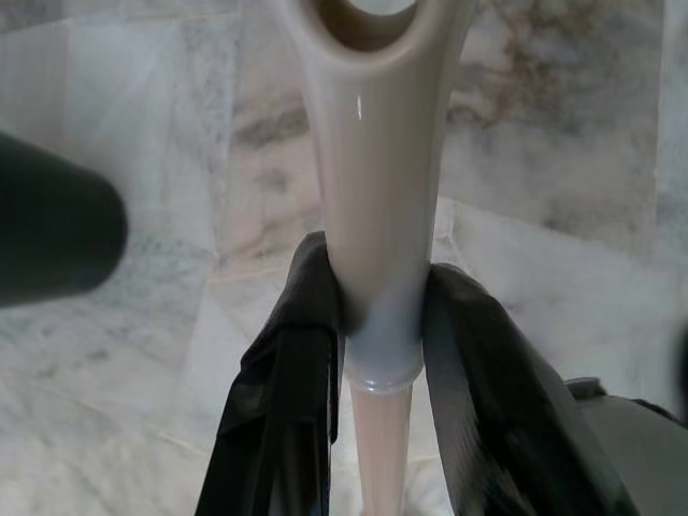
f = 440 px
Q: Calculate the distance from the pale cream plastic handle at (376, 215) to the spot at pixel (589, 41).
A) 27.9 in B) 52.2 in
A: A)
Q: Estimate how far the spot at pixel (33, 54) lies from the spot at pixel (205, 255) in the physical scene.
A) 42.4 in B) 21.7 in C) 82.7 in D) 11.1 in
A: B)
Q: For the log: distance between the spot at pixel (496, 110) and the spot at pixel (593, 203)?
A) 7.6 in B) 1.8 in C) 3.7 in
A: A)
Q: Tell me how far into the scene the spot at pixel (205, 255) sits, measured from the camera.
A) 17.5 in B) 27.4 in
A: B)
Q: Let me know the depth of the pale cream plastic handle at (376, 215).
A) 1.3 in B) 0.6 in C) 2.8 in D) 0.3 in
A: C)
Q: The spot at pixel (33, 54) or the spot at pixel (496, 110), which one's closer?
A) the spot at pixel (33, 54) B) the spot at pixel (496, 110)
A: B)
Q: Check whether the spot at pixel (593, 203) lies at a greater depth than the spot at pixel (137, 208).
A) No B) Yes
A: A)
